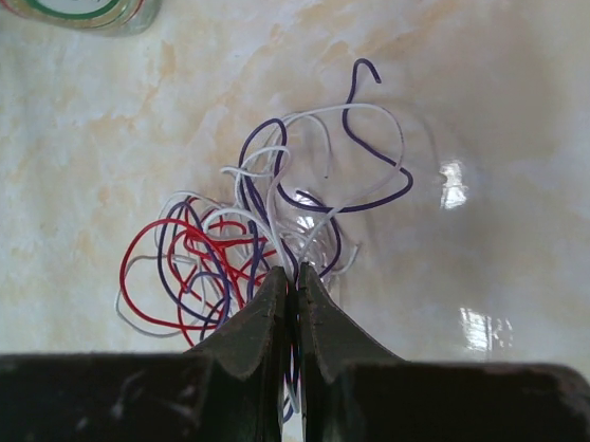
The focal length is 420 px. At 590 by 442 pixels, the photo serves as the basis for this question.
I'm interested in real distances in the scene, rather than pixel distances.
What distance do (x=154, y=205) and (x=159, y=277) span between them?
0.158ft

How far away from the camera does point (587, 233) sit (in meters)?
0.143

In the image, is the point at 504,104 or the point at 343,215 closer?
the point at 504,104

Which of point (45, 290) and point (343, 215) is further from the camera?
point (45, 290)

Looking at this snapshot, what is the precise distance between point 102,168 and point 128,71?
0.237ft

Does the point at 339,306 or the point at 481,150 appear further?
the point at 339,306

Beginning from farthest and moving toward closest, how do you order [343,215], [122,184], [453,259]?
1. [122,184]
2. [343,215]
3. [453,259]

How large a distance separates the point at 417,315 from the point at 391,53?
114 mm

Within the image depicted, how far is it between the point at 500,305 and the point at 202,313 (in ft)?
0.556

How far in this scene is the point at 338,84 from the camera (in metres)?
0.187

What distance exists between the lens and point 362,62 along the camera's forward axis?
0.180 metres

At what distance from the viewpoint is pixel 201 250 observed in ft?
0.821

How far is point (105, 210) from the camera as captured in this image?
299 millimetres

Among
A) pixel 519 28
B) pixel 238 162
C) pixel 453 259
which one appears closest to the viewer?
pixel 519 28

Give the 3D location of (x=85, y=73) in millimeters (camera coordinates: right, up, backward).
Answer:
(-146, 103, -289)

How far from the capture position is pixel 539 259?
0.502ft

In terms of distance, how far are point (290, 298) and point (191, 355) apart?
0.279ft

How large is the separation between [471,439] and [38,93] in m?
0.381

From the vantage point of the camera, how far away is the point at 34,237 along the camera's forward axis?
362mm

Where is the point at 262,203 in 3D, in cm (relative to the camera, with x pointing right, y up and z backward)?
(-1.7, 0.9, -22.0)

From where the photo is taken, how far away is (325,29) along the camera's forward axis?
7.34 inches

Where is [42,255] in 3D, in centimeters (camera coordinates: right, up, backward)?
(-21.6, -3.0, -35.8)

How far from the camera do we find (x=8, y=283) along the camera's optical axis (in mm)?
402
